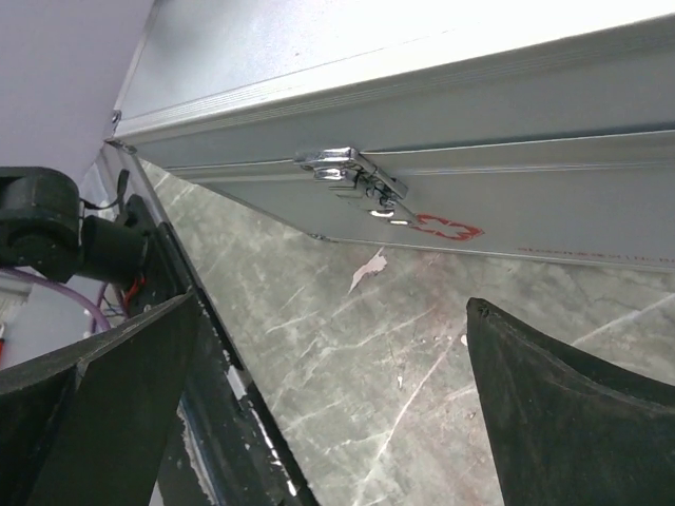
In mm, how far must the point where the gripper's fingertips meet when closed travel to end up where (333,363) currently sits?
156

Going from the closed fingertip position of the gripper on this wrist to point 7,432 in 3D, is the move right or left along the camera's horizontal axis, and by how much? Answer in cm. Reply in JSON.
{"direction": "left", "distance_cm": 4.6}

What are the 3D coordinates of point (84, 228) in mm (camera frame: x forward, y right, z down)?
(439, -241, -24)

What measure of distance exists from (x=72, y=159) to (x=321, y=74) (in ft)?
2.257

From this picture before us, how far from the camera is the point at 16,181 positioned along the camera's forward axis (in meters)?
0.400

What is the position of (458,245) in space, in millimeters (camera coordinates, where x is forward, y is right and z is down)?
(241, 64, -4)

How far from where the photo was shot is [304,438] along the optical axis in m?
0.294

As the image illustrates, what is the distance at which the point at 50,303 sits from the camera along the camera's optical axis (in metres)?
0.649

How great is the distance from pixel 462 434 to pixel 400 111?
0.176 m

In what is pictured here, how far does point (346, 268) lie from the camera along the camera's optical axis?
1.028ft

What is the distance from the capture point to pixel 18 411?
7.0 cm

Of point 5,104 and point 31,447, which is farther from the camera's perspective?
point 5,104

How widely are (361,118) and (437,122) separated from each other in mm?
22

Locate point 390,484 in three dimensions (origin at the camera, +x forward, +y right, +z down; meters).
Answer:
(0.247, 0.029, 0.126)

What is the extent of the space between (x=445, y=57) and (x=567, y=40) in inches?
0.96

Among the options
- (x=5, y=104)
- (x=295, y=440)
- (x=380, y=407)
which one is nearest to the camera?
(x=380, y=407)

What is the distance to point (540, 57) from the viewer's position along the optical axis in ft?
0.283

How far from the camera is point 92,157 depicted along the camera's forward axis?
2.273 ft

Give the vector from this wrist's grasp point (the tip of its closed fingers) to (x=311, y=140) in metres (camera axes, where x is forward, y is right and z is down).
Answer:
(0.005, -0.006, -0.056)

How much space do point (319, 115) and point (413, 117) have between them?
0.029m

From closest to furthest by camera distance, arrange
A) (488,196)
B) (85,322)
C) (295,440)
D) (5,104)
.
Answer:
1. (488,196)
2. (295,440)
3. (85,322)
4. (5,104)

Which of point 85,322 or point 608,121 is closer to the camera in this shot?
point 608,121

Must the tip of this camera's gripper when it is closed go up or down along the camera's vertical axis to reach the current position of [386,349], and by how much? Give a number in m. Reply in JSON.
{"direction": "down", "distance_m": 0.040}

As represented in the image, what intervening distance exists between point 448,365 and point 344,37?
18.1 cm

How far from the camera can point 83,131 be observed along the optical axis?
0.667 metres

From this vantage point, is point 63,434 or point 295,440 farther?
point 295,440

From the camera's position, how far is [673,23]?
0.071 m
